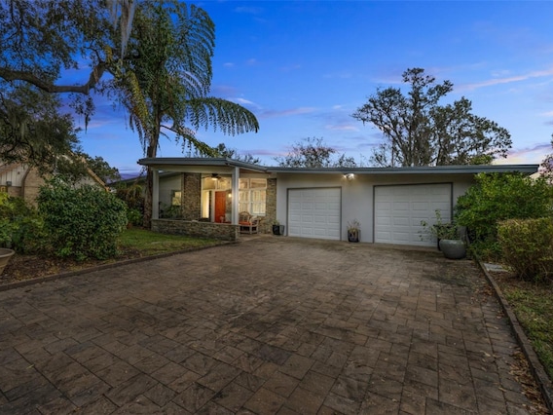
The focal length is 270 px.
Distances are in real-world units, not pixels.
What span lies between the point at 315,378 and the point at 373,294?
7.95 feet

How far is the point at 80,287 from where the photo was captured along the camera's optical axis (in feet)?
14.2

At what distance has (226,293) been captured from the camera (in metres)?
4.18

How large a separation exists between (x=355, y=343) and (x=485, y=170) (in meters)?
7.71

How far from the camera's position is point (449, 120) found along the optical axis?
18.5 meters

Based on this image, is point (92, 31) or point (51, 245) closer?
point (51, 245)

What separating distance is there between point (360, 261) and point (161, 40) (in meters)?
10.3

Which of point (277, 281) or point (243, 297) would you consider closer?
point (243, 297)

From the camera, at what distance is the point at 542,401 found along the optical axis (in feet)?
6.51

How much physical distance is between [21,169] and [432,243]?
23122 mm

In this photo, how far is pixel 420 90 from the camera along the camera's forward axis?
19.0 meters

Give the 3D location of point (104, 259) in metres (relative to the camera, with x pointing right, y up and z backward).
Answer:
(-3.88, -1.17, -5.99)

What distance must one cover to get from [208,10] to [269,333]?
12937 millimetres

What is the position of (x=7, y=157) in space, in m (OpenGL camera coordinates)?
(-8.01, 1.49, -7.81)

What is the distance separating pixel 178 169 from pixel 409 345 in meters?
10.5

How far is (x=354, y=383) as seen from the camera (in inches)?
84.2

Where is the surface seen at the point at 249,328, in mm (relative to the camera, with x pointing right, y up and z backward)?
(-306, -1361, -3035)

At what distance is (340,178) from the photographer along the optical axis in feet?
34.9

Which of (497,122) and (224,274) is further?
(497,122)

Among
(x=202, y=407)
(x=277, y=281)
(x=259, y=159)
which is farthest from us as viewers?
(x=259, y=159)

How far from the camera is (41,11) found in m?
6.24

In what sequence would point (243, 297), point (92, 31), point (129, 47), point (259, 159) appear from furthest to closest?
point (259, 159), point (129, 47), point (92, 31), point (243, 297)

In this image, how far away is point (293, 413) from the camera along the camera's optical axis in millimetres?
1796
